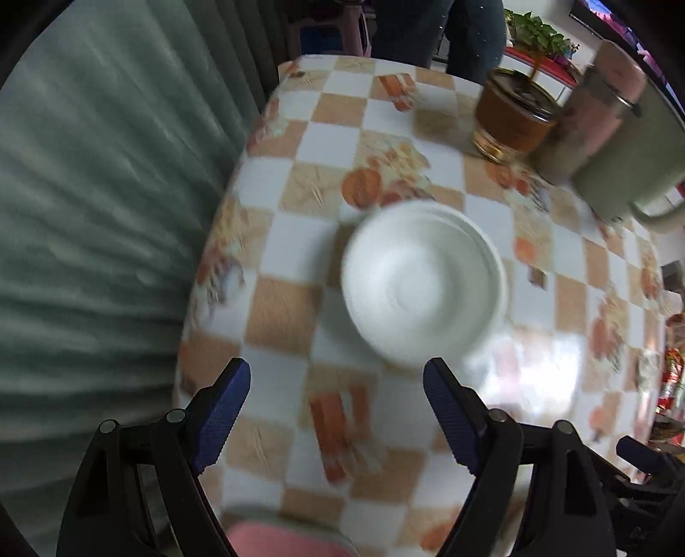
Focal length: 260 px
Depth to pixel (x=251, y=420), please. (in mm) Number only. 219
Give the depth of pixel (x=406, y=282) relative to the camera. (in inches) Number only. 9.3
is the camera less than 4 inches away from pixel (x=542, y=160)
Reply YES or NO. NO
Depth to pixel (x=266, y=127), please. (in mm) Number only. 278
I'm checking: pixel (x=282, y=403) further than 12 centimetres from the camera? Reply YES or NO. YES
